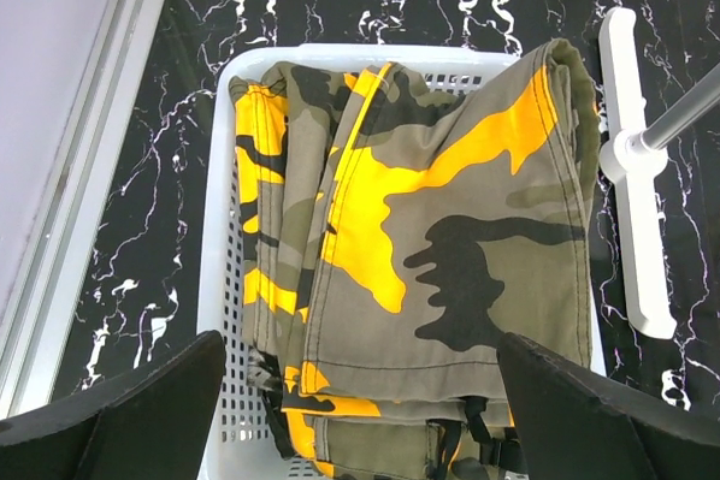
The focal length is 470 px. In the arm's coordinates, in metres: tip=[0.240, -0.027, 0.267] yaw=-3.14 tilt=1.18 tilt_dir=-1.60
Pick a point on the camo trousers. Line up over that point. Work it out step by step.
Camo trousers: at (443, 230)
Spot straight below the gripper: (349, 389)
Offset right in the picture ≈ 0.065 m
Offset up in the picture ≈ 0.114 m
Picture right, in the arm's axes = (cos(yaw), sin(yaw)) = (cos(-3.14), sin(-3.14)) = (-1.000, -0.002)
Picture up, in the arm's axes = (-sin(yaw), cos(yaw)) = (0.002, -1.000)
Move = offset right × picture right + offset up × picture up = 0.065 × (-1.000, -0.002) + 0.114 × (0.002, -1.000) = (-0.065, -0.114) m
Goal = tip + move = (0.240, -0.027) + (-0.065, -0.114) = (0.175, -0.141) m
Distance to move = √((-0.065)² + (-0.114)²) = 0.131 m
Lined up before moving (within 0.02 m)? 0.131 ≥ 0.02, so no
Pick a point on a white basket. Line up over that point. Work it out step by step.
White basket: at (347, 53)
Spot straight below the gripper: (349, 389)
Offset right in the picture ≈ -0.009 m
Offset up in the picture ≈ 0.261 m
Picture right, in the arm's axes = (cos(yaw), sin(yaw)) = (cos(-3.14), sin(-3.14)) = (-1.000, -0.002)
Picture up, in the arm's axes = (-sin(yaw), cos(yaw)) = (0.002, -1.000)
Move = offset right × picture right + offset up × picture up = -0.009 × (-1.000, -0.002) + 0.261 × (0.002, -1.000) = (0.010, -0.261) m
Goal = tip + move = (0.240, -0.027) + (0.010, -0.261) = (0.250, -0.288) m
Distance to move = √(0.010² + (-0.261)²) = 0.261 m
Lined up before moving (within 0.02 m)? 0.261 ≥ 0.02, so no
